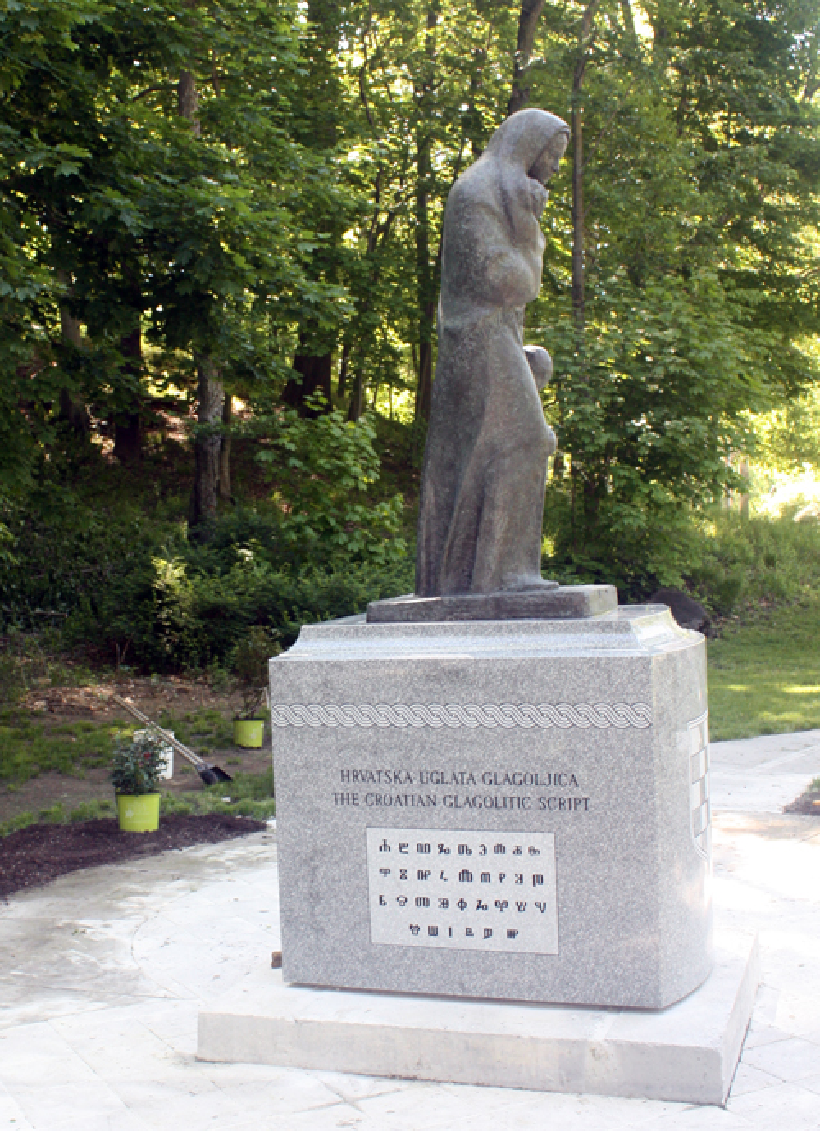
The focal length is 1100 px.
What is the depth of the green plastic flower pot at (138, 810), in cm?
718.8
